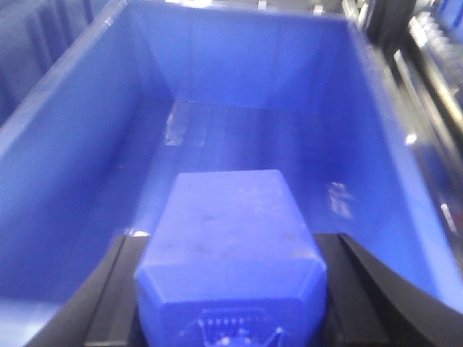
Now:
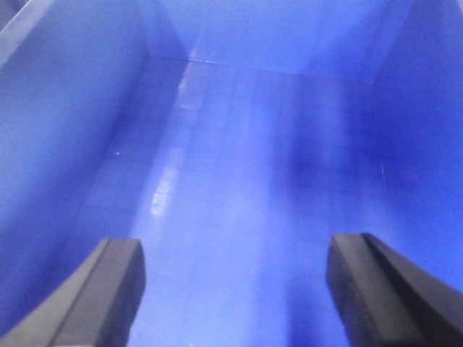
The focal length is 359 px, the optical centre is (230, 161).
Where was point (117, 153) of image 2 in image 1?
[119, 167]
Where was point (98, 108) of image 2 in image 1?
[105, 134]
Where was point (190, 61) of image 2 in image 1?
[175, 101]
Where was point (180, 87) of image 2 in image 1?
[168, 120]
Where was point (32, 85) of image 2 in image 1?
[64, 112]
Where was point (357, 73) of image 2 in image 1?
[305, 107]
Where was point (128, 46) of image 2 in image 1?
[127, 90]
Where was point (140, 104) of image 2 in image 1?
[136, 134]
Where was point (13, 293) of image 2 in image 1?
[44, 265]
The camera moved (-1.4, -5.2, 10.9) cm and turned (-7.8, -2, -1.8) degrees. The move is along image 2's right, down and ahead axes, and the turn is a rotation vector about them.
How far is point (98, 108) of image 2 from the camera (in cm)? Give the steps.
In image 1: (105, 134)
Lens distortion: small
Corrected for the turn = (105, 134) rotated by (7.8, 2, 1.8) degrees = (118, 81)
Disparity in y = 81 - 108 = -27 px
Pixels from centre = 81 - 161 = -80 px
Depth = (focal length * move down - pixels from centre * move ahead) / disparity = (359 * (-5.2) - (-80) * 10.9) / (-27) = (-1866.8 - (-872)) / (-27) = -994.8 / (-27) = 36.8 cm
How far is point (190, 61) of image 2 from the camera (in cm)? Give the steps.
In image 1: (175, 101)
Lens distortion: small
Corrected for the turn = (175, 101) rotated by (7.8, 2, 1.8) degrees = (189, 48)
Disparity in y = 48 - 61 = -13 px
Pixels from centre = 48 - 161 = -113 px
Depth = (focal length * move down - pixels from centre * move ahead) / disparity = (359 * (-5.2) - (-113) * 10.9) / (-13) = (-1866.8 - (-1231.7)) / (-13) = -635.1 / (-13) = 48.9 cm
